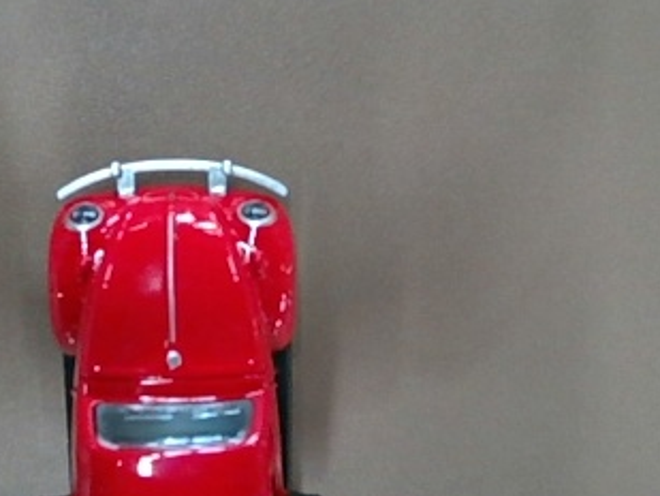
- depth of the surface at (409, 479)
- 7.1 in
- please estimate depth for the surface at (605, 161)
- 6.9 in
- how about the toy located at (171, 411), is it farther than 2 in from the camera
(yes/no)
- yes
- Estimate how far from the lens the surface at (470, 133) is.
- 6.7 in
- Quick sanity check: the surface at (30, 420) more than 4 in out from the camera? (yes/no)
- yes
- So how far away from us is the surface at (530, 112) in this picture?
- 6.7 in
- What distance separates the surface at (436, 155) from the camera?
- 6.7 in
